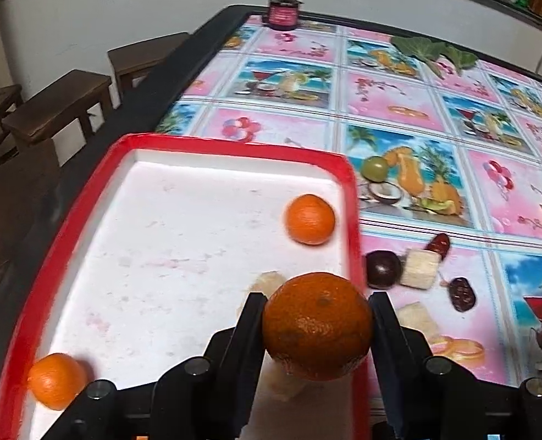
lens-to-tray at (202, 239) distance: 246 mm
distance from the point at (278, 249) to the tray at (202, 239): 57 mm
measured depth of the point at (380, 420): 168 mm
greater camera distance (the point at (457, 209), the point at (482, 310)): the point at (457, 209)
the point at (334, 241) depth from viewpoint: 250 mm
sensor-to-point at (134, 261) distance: 232 mm
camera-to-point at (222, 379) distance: 77 mm
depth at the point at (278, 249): 244 mm
